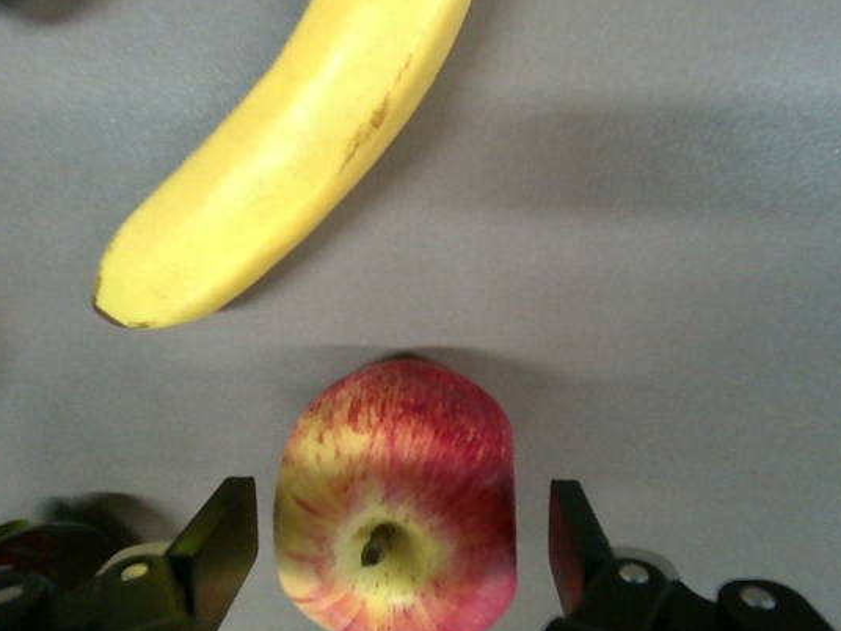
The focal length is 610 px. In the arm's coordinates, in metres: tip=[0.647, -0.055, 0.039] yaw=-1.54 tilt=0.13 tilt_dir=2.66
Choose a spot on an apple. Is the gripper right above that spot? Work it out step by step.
Apple: pixel (394, 498)
Where the gripper would land: (401, 522)
Gap right in the image ≈ 0.002 m
Gap up in the image ≈ 0.017 m
Image right, in the arm's axes = (cos(yaw), sin(yaw)) = (cos(-1.54), sin(-1.54)) = (0.031, -1.000)
Image up, in the arm's axes = (-sin(yaw), cos(yaw)) = (1.000, 0.031)
Move = gap right · image right + gap up · image up = 0.002 · (0.031, -1.000) + 0.017 · (1.000, 0.031) = (0.017, -0.001) m
Target = tip + move = (0.647, -0.055) + (0.017, -0.001) = (0.664, -0.056) m
Length of the move = √(0.017² + (-0.001)²) = 0.017 m
Lined up (within 0.02 m)? 0.017 < 0.02, so yes
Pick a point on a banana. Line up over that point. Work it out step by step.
Banana: pixel (366, 49)
Where the gripper would land: (401, 522)
Gap right in the image ≈ -0.004 m
Gap up in the image ≈ 0.121 m
Image right, in the arm's axes = (cos(yaw), sin(yaw)) = (cos(-1.54), sin(-1.54)) = (0.031, -1.000)
Image up, in the arm's axes = (-sin(yaw), cos(yaw)) = (1.000, 0.031)
Move = gap right · image right + gap up · image up = -0.004 · (0.031, -1.000) + 0.121 · (1.000, 0.031) = (0.121, 0.008) m
Target = tip + move = (0.647, -0.055) + (0.121, 0.008) = (0.768, -0.047) m
Length of the move = √(0.121² + 0.008²) = 0.121 m
Lined up before moving (within 0.02 m)? 0.121 ≥ 0.02, so no
